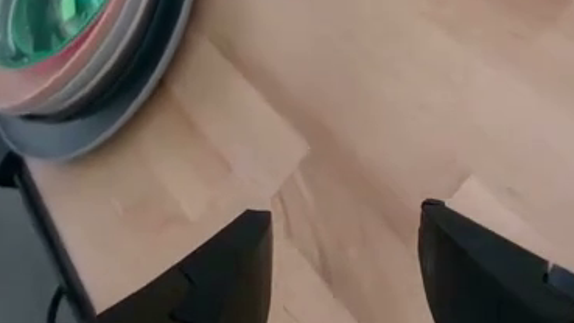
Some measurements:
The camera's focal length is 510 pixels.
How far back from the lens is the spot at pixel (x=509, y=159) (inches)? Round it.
It's 9 inches away.
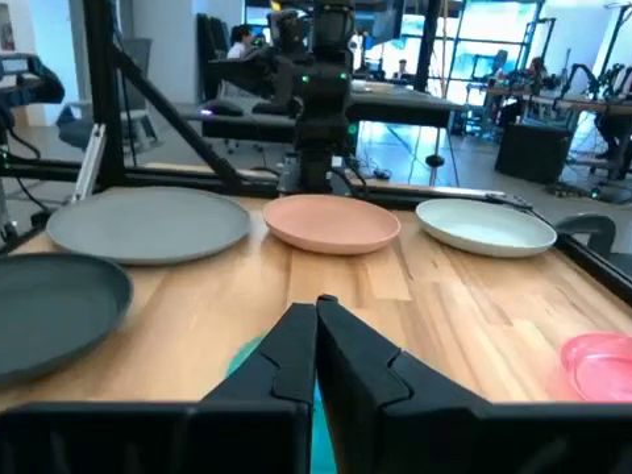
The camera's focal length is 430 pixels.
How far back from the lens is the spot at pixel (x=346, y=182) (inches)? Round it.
It's 30 inches away.
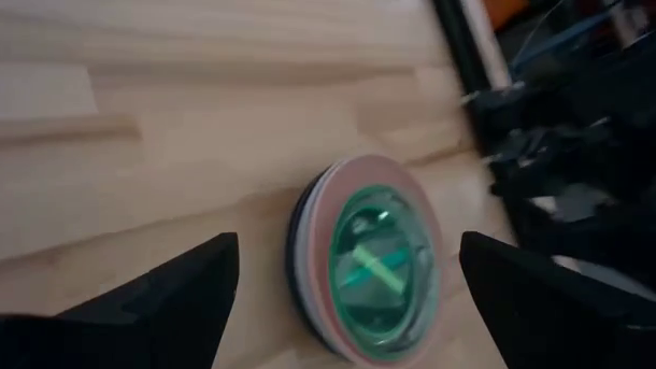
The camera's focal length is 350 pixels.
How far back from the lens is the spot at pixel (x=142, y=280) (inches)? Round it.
It's 3 inches away.
